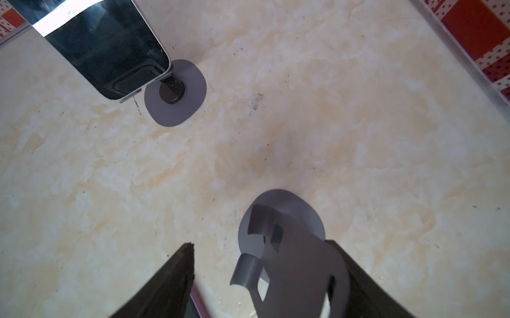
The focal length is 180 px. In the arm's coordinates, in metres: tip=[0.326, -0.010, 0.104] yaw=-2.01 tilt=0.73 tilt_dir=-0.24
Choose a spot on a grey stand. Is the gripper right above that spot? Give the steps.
Grey stand: at (174, 97)
Going straight down, the gripper lands at: (273, 232)
Error right in the picture ≈ -0.123 m
Error up in the picture ≈ 0.148 m
Picture right, in the arm's axes = (cos(yaw), sin(yaw)) = (cos(-2.01), sin(-2.01)) = (-0.425, -0.905)
Picture up, in the arm's axes = (-sin(yaw), cos(yaw)) = (0.905, -0.425)
Move = error right × picture right + error up × picture up = -0.123 × (-0.425, -0.905) + 0.148 × (0.905, -0.425) = (0.186, 0.048) m
New position = tip + move = (0.326, -0.010) + (0.186, 0.048) = (0.512, 0.038) m
Length of the move = √(0.186² + 0.048²) = 0.192 m
Lined up (within 0.02 m)? 0.192 ≥ 0.02, so no
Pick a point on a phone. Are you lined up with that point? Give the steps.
Phone: at (101, 34)
Going straight down, the gripper lands at: (273, 232)
Error right in the picture ≈ -0.129 m
Error up in the picture ≈ 0.149 m
Picture right, in the arm's axes = (cos(yaw), sin(yaw)) = (cos(-2.01), sin(-2.01)) = (-0.425, -0.905)
Picture up, in the arm's axes = (-sin(yaw), cos(yaw)) = (0.905, -0.425)
Move = error right × picture right + error up × picture up = -0.129 × (-0.425, -0.905) + 0.149 × (0.905, -0.425) = (0.190, 0.053) m
New position = tip + move = (0.326, -0.010) + (0.190, 0.053) = (0.516, 0.043) m
Length of the move = √(0.190² + 0.053²) = 0.197 m
Lined up (within 0.02 m)? 0.197 ≥ 0.02, so no
